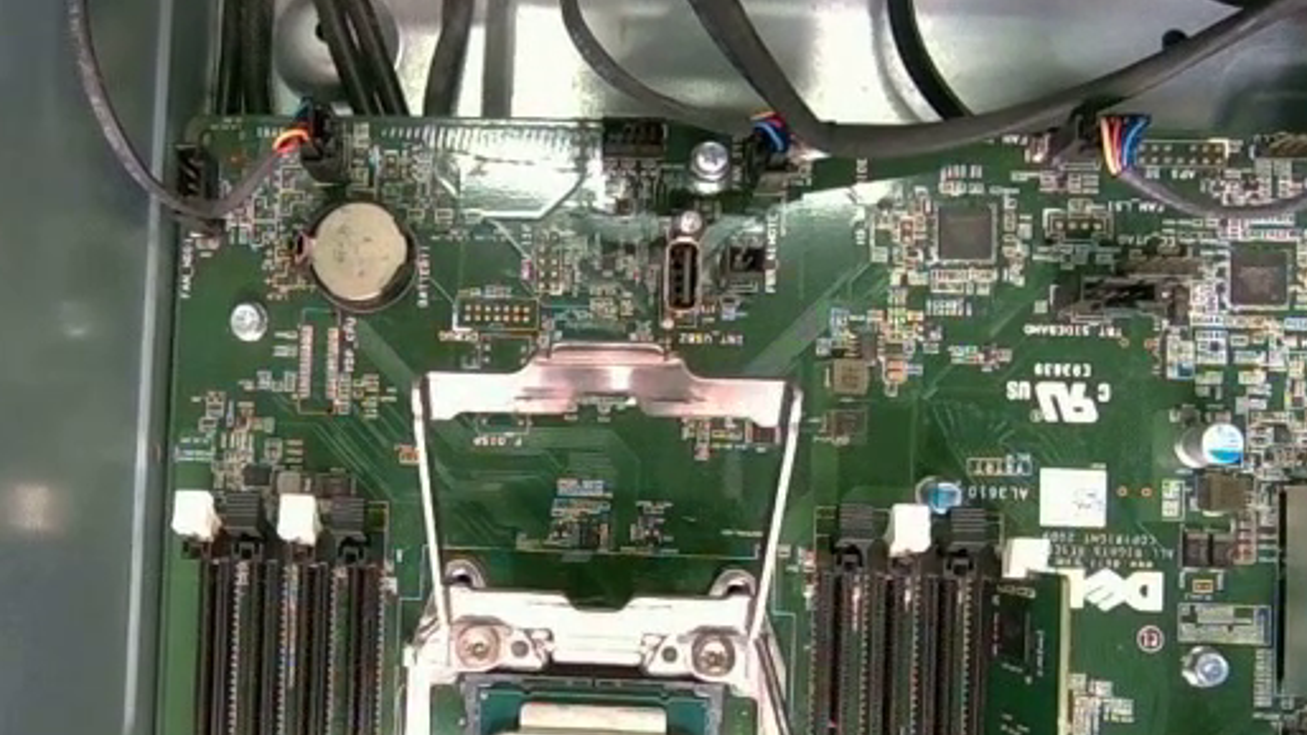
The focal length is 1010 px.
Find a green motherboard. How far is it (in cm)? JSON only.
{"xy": [972, 423], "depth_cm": 20.1}
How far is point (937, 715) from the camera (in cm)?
19.7
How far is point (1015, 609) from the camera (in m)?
0.183
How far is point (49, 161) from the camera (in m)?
0.168
